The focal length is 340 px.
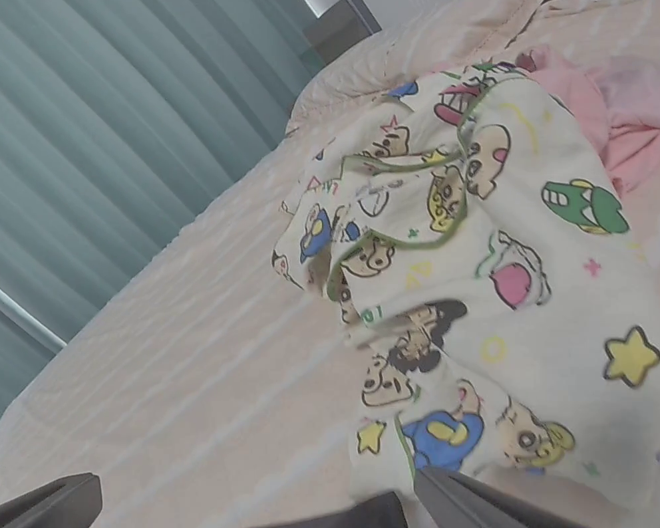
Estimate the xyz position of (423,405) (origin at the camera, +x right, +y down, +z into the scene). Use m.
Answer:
(0.052, 0.073, 0.174)

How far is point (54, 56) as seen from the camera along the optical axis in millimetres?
928

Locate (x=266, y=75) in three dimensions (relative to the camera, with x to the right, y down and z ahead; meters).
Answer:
(-0.234, -0.794, 1.354)

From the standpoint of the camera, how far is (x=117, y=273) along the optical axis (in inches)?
49.75

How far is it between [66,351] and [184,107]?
100.9cm

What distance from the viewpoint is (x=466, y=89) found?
0.217 metres

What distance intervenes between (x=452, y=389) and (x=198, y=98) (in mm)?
1407

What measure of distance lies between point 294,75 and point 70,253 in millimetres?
1216

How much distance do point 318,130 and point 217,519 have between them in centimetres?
77.5

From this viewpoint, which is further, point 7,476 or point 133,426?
point 7,476

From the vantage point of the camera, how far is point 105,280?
4.083 ft

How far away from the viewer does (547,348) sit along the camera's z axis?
13.5 cm

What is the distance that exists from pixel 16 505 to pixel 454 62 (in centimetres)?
68.8

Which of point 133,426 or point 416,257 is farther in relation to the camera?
point 133,426

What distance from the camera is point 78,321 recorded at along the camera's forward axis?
1.230m

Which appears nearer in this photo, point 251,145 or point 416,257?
point 416,257

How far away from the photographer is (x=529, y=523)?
5.8 centimetres

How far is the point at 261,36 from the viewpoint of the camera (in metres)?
1.297

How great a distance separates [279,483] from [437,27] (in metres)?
0.727

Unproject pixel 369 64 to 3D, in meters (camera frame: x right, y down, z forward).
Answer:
(0.099, -0.426, 0.708)

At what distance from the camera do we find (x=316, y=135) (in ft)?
2.518

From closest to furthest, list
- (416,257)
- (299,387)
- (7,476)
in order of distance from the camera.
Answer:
(416,257) → (299,387) → (7,476)

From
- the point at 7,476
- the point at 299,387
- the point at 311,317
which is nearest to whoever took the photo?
the point at 299,387
